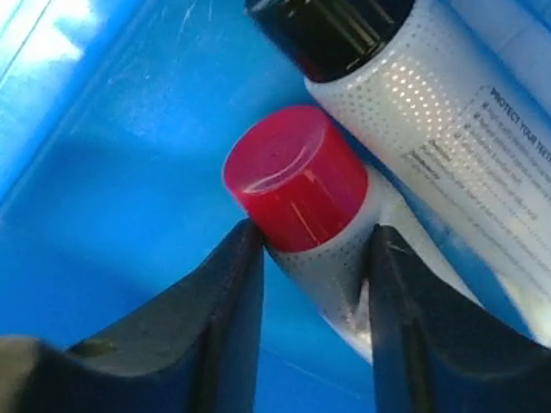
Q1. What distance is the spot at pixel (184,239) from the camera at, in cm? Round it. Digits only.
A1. 17

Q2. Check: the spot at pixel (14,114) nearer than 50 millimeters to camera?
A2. No

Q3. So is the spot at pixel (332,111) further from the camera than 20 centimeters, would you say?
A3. No

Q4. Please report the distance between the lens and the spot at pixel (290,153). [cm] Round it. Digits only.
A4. 13

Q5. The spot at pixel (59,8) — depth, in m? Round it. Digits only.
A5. 0.08

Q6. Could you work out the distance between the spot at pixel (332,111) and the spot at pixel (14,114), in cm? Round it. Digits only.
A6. 6

